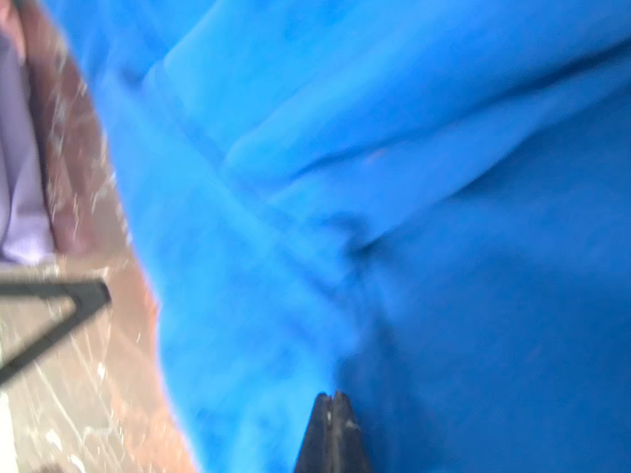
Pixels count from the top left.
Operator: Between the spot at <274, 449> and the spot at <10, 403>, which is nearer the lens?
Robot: spot at <274, 449>
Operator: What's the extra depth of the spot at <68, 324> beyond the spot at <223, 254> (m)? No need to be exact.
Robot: 0.03
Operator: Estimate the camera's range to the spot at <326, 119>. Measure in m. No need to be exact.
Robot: 0.08
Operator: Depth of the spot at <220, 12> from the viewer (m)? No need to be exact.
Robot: 0.10
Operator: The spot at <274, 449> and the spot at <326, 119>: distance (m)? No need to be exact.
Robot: 0.12
